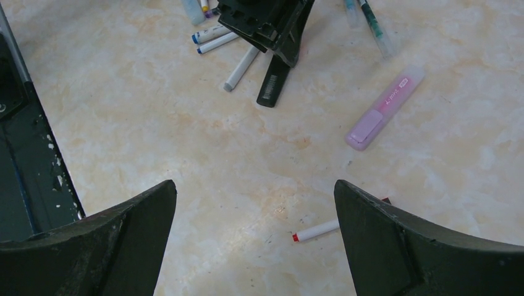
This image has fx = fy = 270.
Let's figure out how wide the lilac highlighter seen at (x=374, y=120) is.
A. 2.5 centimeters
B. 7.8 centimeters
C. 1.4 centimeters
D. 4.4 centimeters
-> A
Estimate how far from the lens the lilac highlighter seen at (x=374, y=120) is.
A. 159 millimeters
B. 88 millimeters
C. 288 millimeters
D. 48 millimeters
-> C
